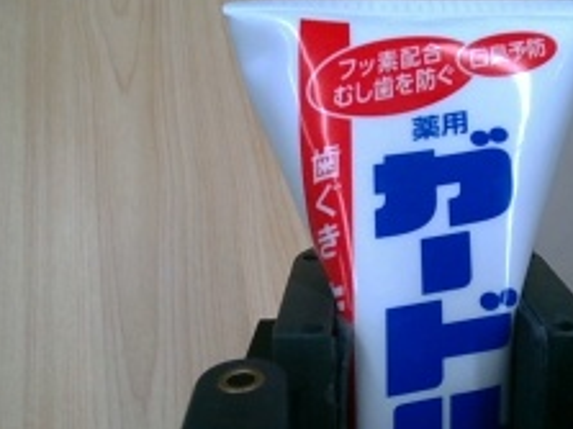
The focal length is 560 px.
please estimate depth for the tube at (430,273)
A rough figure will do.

~0.07 m

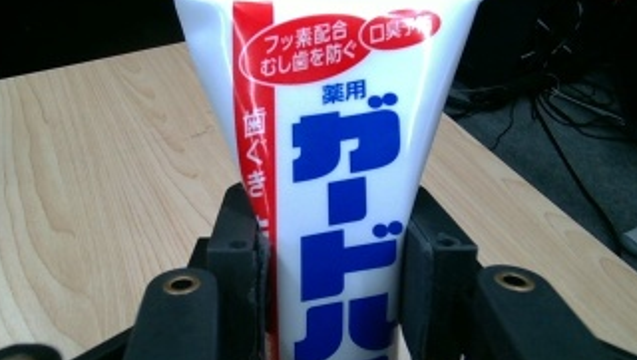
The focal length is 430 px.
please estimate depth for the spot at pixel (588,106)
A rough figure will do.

~1.70 m

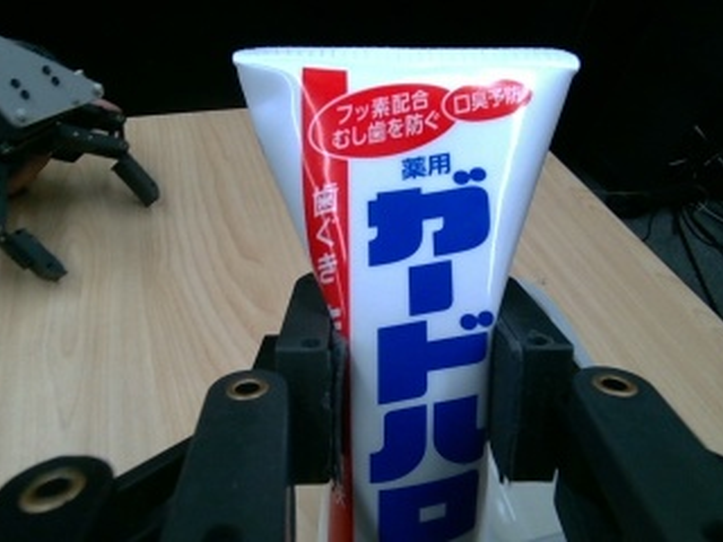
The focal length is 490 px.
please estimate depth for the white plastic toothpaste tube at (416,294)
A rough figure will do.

~0.08 m

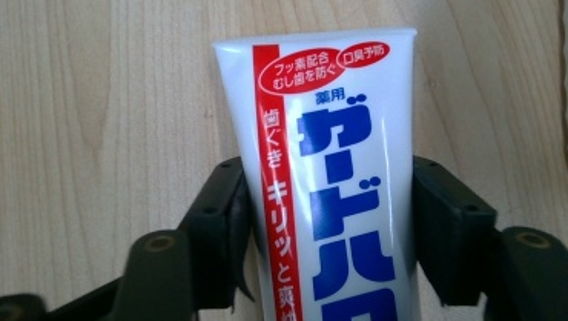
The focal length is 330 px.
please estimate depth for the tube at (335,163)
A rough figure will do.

~0.07 m

